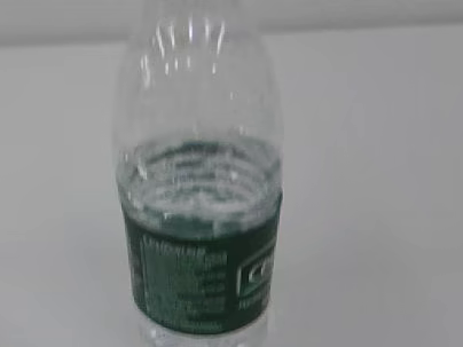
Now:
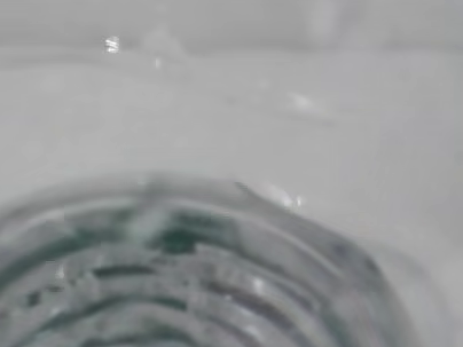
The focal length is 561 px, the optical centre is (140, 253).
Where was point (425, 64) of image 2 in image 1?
[388, 35]
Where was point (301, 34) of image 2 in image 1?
[299, 18]
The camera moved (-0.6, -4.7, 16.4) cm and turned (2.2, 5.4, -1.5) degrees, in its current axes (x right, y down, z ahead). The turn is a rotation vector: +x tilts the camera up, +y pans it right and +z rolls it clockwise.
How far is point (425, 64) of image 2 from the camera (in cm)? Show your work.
Match in image 1: (388, 35)
Lens distortion: small
Corrected for the turn = (388, 35) rotated by (-2.2, -5.4, 1.5) degrees = (329, 72)
Shift in x = 329 − 425 = -96 px
Pixels from centre = 329 − 140 = 189 px
Depth = (focal length × move right − pixels from centre × move ahead) ÷ shift = (561 × (-0.6) − 189 × 16.4) ÷ (-96) = (-336.6 − 3099.6) ÷ (-96) = -3436.2 ÷ (-96) = 35.8 cm
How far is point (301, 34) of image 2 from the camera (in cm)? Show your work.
Match in image 1: (299, 18)
Lens distortion: small
Corrected for the turn = (299, 18) rotated by (-2.2, -5.4, 1.5) degrees = (247, 51)
Shift in x = 247 − 301 = -54 px
Pixels from centre = 247 − 140 = 107 px
Depth = (focal length × move right − pixels from centre × move ahead) ÷ shift = (561 × (-0.6) − 107 × 16.4) ÷ (-54) = (-336.6 − 1754.8) ÷ (-54) = -2091.4 ÷ (-54) = 38.7 cm
